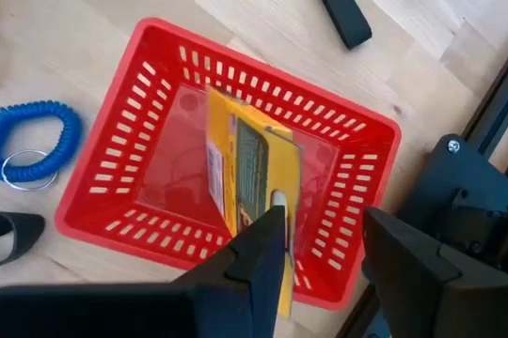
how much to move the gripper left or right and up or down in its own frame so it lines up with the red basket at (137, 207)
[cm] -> Left: 11.2 centimetres / down: 3.6 centimetres.
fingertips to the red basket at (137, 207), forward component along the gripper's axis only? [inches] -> 2.9 inches.
